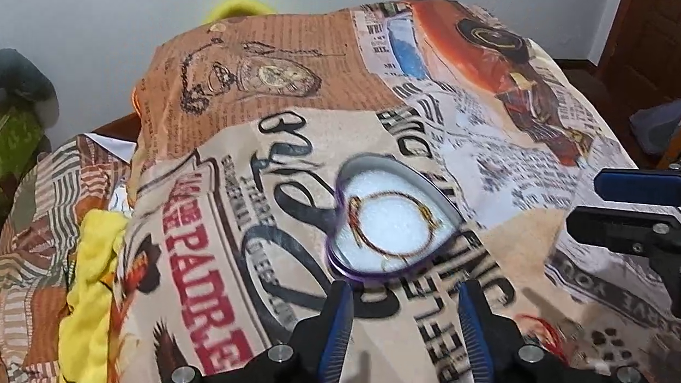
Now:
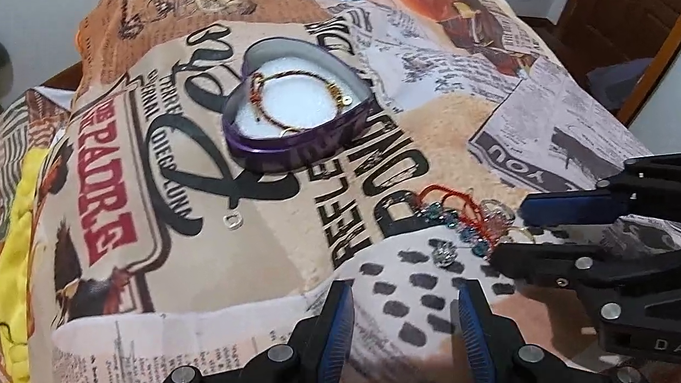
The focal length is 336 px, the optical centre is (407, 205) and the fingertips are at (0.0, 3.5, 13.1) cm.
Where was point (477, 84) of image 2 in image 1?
[547, 190]
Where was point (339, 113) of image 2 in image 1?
[432, 236]
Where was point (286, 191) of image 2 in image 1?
[388, 310]
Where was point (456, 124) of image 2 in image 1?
[536, 249]
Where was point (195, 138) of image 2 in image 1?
[293, 253]
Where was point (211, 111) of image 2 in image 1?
[305, 224]
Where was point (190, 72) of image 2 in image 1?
[275, 177]
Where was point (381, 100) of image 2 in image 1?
[464, 211]
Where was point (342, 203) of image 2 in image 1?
[440, 325]
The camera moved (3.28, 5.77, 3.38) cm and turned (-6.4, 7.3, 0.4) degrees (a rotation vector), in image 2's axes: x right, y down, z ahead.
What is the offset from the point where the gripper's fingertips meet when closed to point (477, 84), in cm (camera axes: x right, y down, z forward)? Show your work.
Match in image 1: (547, 190)
Lens distortion: too large to triangulate
Depth by eye ≈ 28.0 cm
Right of the camera ≈ 6.2 cm
Down from the camera ≈ -10.8 cm
Offset = (right, down, depth) − fingertips = (6.2, -10.8, 28.0) − (0.0, 3.5, 13.1) = (6.2, -14.3, 14.9) cm
Between the fingers? no
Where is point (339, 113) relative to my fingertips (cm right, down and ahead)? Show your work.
Match in image 1: (432, 236)
Lens distortion: small
With the camera's turn undone = (432, 236) rotated by (6.4, -7.3, -0.4) degrees = (389, 198)
Parallax in y = 198 − 113 = 85 px
Pixels from centre = 198 − 205 = -7 px
Depth = (focal length × move down − pixels from centre × move ahead) / parallax = (336 × 5.77 − (-7) × 3.38) / 85 = (1938.72 − (-23.66)) / 85 = 1962.38 / 85 = 23.1 cm
Right of the camera ≈ -4.8 cm
Down from the camera ≈ -6.6 cm
Offset = (right, down, depth) − fingertips = (-4.8, -6.6, 23.1) − (0.0, 3.5, 13.1) = (-4.8, -10.1, 10.0) cm
Between the fingers? no
